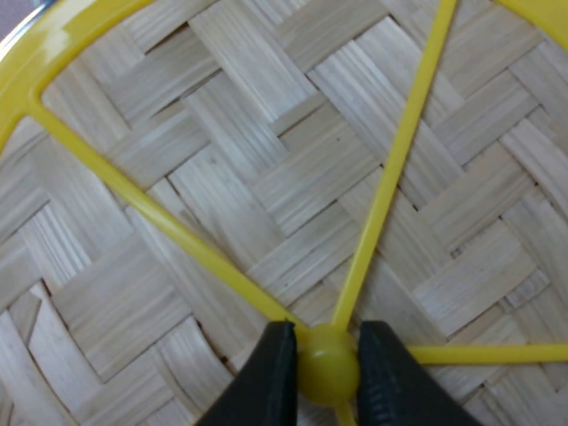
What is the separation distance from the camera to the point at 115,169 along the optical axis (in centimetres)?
12.5

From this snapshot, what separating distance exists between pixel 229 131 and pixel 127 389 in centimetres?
6.2

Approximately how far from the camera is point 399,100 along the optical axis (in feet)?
0.420

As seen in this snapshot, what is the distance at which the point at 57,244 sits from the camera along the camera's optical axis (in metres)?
0.124

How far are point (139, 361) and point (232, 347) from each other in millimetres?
20

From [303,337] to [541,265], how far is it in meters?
0.058

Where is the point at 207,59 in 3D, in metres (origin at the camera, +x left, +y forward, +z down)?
(0.018, 0.128, -0.036)

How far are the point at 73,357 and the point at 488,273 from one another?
3.72 inches

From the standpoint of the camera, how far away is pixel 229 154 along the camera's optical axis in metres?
0.124

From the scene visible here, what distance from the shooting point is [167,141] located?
125 millimetres

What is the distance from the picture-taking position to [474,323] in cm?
12.0

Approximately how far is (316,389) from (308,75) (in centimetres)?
7.1

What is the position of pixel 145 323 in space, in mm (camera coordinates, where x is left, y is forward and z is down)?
(31, 121, 25)

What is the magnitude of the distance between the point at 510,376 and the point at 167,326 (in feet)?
0.256

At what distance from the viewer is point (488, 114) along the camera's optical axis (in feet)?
0.423

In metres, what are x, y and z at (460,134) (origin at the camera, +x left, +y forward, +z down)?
(-0.043, 0.128, -0.019)

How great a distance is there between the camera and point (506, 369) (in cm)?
11.9

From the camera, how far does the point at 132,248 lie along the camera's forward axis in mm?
123
